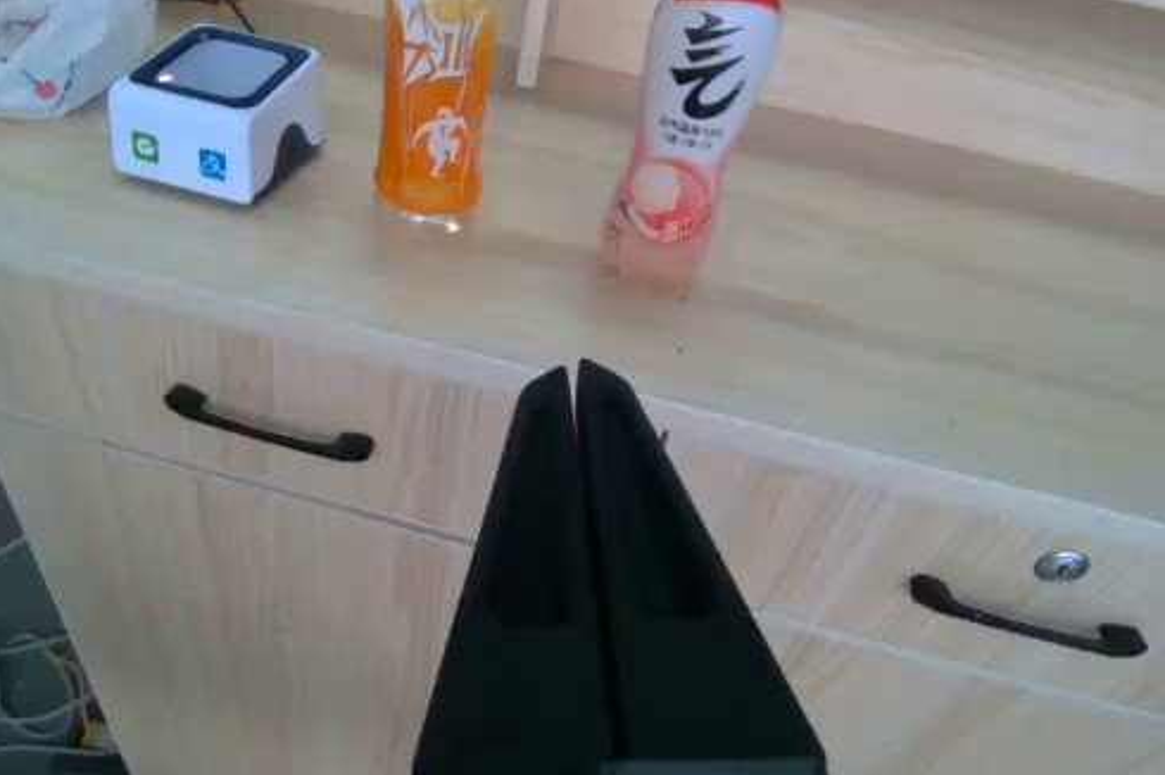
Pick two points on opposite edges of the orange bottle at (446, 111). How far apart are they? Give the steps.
Actual span ≈ 5.9 cm
Edges: (383, 107), (485, 115)
Span in pixels = √((485 - 383)² + (115 - 107)²) = 102 px
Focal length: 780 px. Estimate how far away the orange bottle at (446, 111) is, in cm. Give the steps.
Distance = focal length · actual span / span in pixels = 780 · 5.9 / 102 = 45.1 cm
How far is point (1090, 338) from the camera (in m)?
0.53
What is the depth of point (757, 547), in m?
0.45
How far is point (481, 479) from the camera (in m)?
0.44
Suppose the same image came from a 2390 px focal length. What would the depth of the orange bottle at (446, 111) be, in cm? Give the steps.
Distance = focal length · actual span / span in pixels = 2390 · 5.9 / 102 = 138.2 cm
